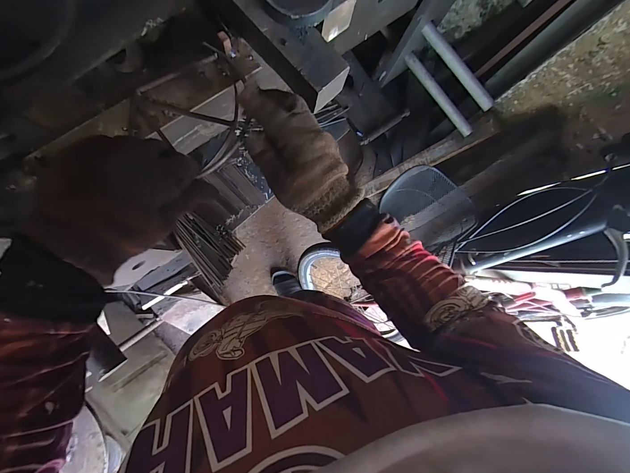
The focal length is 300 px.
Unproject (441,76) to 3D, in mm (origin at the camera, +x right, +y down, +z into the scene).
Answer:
(425, -538, 992)

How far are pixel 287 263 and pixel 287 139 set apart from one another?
103.3cm

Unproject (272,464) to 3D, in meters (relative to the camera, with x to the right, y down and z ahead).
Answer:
(-0.026, 0.140, 0.181)

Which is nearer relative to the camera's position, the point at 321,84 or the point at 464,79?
the point at 321,84

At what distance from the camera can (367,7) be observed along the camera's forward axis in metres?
0.485

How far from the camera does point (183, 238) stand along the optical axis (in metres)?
0.853

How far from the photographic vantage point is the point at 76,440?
408mm

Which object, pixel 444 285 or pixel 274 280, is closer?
pixel 444 285

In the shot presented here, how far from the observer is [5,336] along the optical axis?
0.199 metres

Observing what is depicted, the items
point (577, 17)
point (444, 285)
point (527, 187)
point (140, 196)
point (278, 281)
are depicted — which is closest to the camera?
point (140, 196)

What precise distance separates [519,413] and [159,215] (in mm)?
269

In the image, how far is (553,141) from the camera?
0.765 metres

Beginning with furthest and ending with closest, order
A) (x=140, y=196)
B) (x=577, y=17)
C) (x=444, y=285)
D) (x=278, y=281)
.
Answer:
(x=278, y=281), (x=577, y=17), (x=444, y=285), (x=140, y=196)

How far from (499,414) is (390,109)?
38.13 inches

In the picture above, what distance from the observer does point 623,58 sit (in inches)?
22.10

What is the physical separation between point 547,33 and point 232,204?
0.861 metres

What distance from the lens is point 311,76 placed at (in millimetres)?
319

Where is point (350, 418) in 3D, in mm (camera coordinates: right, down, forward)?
(23, 117, 191)

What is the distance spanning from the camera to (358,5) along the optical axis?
46.4cm

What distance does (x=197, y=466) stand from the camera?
7.60 inches

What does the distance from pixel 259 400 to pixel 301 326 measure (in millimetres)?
92

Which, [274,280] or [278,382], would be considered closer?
[278,382]

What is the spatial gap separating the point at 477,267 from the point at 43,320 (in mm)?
786
